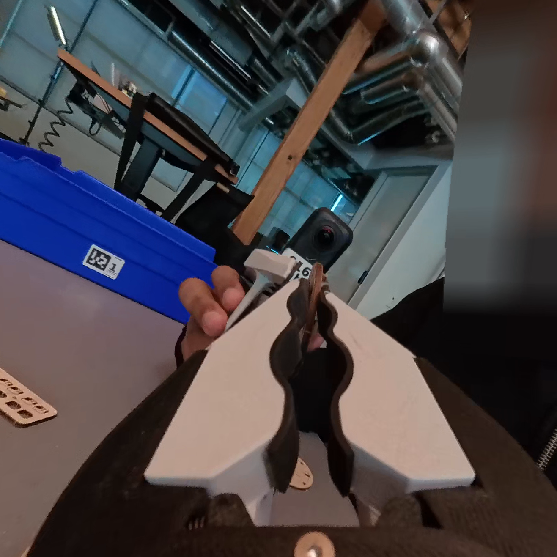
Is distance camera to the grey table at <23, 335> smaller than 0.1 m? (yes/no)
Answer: no
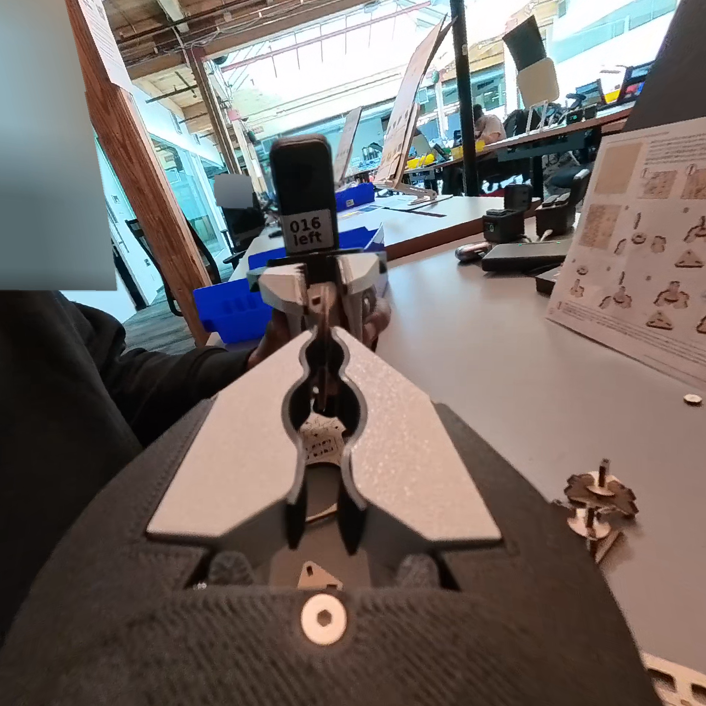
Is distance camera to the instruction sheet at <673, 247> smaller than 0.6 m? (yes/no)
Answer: yes
